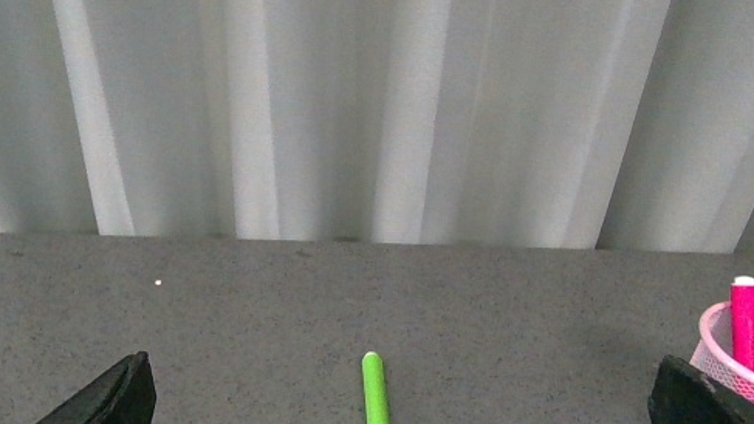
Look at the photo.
how far forward must the claw go to be level with the lime-green marker
Use a full sentence.
Answer:
Along the gripper's pointing direction, the lime-green marker lies ahead of the fingertips by 25.2 centimetres.
What vertical offset, in the gripper frame, lies between the lime-green marker and the gripper's approach axis? Use a full sentence.
Answer:
In the tool frame, the up-or-down offset from the tool line to the lime-green marker is 24.9 centimetres down.
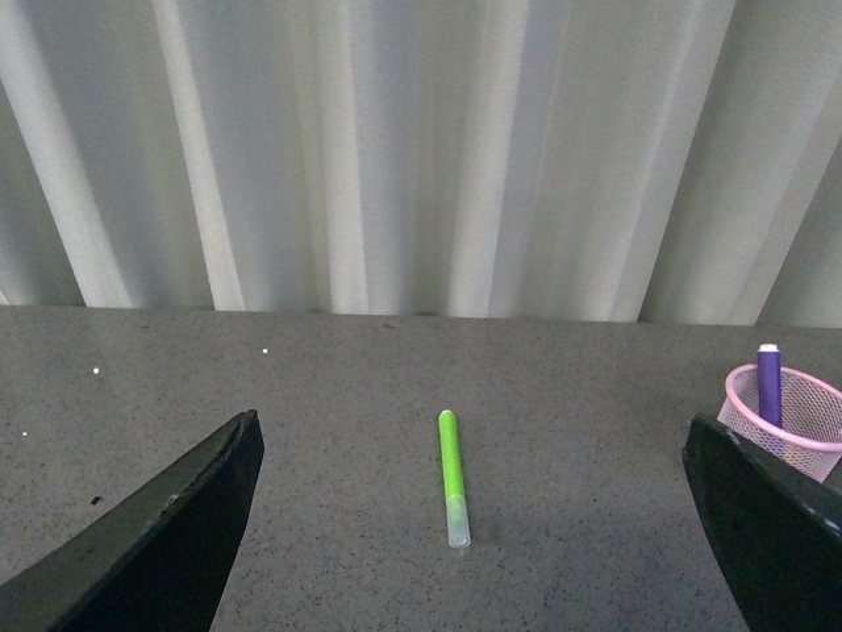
how far forward must the claw go to be level with the purple pen
Use a full sentence.
Answer:
Along the gripper's pointing direction, the purple pen lies ahead of the fingertips by 26.7 centimetres.
What vertical offset, in the gripper frame, lies between the lime-green marker and the gripper's approach axis? Use a full sentence.
Answer:
In the tool frame, the up-or-down offset from the tool line to the lime-green marker is 24.8 centimetres down.
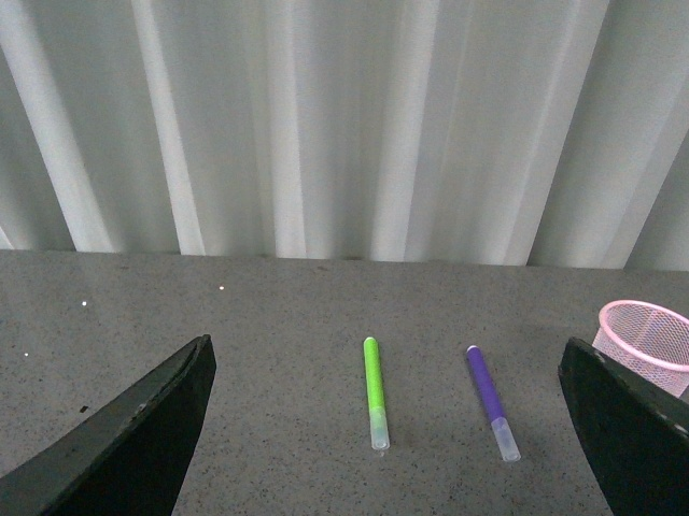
how far forward must the claw go to be level with the lime-green marker
Use a full sentence.
Answer:
Along the gripper's pointing direction, the lime-green marker lies ahead of the fingertips by 23.8 centimetres.
What vertical offset, in the gripper frame, lies between the lime-green marker and the gripper's approach axis? Use a full sentence.
Answer:
In the tool frame, the up-or-down offset from the tool line to the lime-green marker is 24.9 centimetres down.
